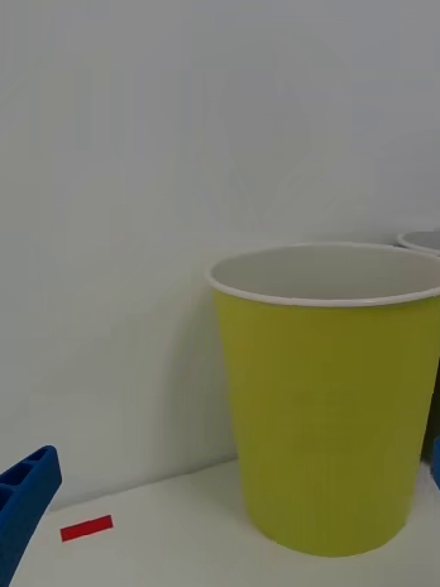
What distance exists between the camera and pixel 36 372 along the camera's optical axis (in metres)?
0.449

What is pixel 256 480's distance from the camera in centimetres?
41.8

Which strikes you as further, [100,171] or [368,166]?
[368,166]

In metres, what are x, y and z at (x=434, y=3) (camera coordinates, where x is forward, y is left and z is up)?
(0.493, -0.214, 0.290)

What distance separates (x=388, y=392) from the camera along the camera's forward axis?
350 millimetres

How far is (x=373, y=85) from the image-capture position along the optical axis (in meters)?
0.493

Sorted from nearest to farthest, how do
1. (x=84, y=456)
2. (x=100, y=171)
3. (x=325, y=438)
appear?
(x=325, y=438)
(x=100, y=171)
(x=84, y=456)

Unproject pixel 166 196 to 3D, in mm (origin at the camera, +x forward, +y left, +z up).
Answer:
(450, 47, 86)

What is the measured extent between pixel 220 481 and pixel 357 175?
0.350 metres

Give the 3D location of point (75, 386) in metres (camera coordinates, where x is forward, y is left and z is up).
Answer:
(0.464, 0.134, -0.086)

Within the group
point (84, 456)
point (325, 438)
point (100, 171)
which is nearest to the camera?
point (325, 438)

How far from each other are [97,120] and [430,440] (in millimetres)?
444

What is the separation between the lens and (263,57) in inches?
17.80

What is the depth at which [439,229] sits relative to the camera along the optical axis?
56.2cm

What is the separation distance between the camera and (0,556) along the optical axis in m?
0.103

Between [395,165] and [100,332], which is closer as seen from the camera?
[100,332]

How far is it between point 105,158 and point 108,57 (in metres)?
0.078

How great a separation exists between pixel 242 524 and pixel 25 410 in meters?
0.223

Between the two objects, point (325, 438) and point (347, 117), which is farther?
point (347, 117)

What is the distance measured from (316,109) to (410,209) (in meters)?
0.157

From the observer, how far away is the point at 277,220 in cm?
49.4

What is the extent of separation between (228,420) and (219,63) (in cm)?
35.0

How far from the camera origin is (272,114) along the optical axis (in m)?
0.467
